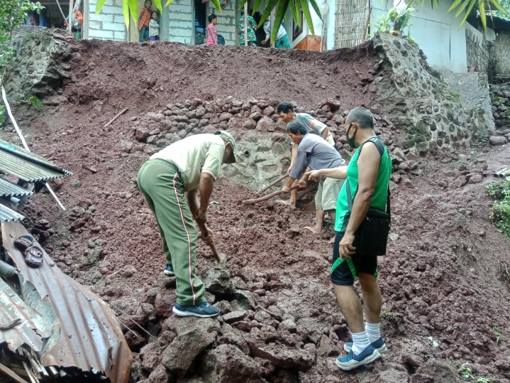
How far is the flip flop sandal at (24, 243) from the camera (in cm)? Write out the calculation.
Endpoints: (16, 247), (31, 236)
Physical span ≈ 16.7 cm
Apparent span = √((31 − 16)² + (247 − 236)²) = 19 px
Focal length ≈ 470 px
Depth = focal length × physical span ÷ apparent span = 470 × 16.7 ÷ 19 = 413.1 cm
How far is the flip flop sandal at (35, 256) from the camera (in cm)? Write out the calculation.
Endpoints: (34, 245), (34, 268)
Physical span ≈ 19.6 cm
Apparent span = 268 − 245 = 23 px
Depth = focal length × physical span ÷ apparent span = 470 × 19.6 ÷ 23 = 400.5 cm
